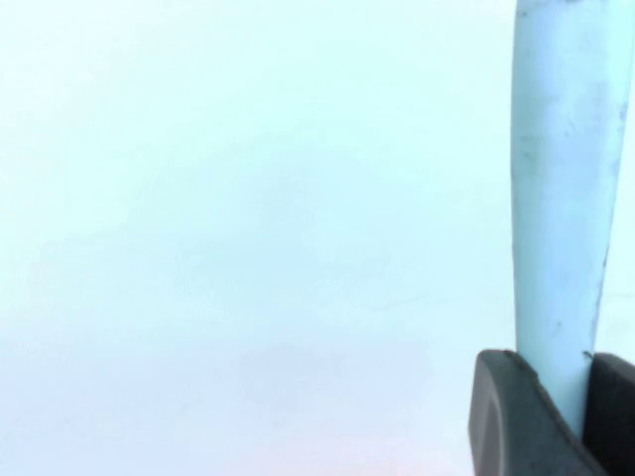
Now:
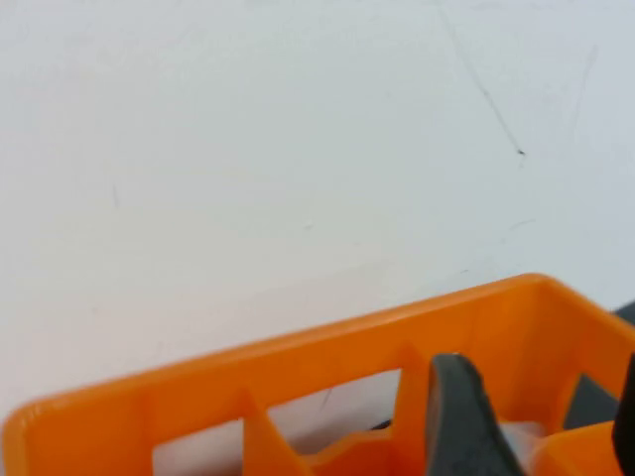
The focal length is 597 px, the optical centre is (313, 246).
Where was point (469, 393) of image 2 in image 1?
on the gripper
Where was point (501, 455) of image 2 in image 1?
on the gripper
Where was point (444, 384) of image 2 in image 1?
on the gripper
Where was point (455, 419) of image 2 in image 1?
on the gripper
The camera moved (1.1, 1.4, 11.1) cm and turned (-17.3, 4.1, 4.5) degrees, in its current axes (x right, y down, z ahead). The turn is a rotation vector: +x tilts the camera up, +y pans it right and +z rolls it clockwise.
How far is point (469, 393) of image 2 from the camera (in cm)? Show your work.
Match in image 1: it moves with the camera, so can't triangulate
Depth by eye ≈ 9.3 cm
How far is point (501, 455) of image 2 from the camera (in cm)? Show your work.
Match in image 1: it moves with the camera, so can't triangulate
Depth by eye ≈ 7.7 cm
